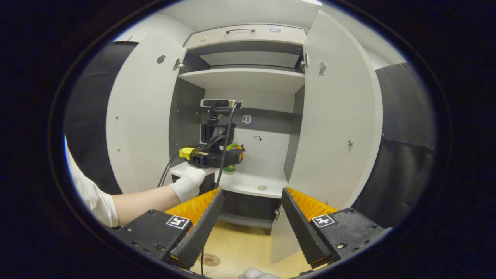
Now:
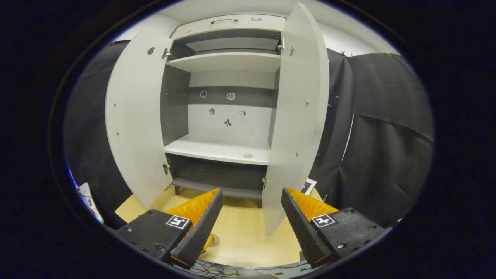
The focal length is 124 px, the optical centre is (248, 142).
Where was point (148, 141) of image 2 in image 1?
[153, 161]
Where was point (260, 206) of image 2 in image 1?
[269, 233]
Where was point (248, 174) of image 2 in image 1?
[260, 205]
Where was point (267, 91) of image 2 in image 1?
[285, 115]
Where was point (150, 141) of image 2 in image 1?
[156, 162]
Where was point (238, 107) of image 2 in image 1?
[254, 132]
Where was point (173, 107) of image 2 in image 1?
[183, 126]
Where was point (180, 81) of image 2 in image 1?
[193, 98]
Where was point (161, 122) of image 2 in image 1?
[169, 142]
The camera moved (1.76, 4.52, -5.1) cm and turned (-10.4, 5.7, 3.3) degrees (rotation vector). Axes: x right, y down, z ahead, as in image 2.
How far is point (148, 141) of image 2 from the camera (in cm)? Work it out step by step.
Same point in image 1: (153, 161)
Lens distortion: too large to triangulate
Depth ≈ 37.9 cm
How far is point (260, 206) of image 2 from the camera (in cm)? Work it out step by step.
Same point in image 1: (269, 233)
Lens distortion: too large to triangulate
Depth ≈ 55.8 cm
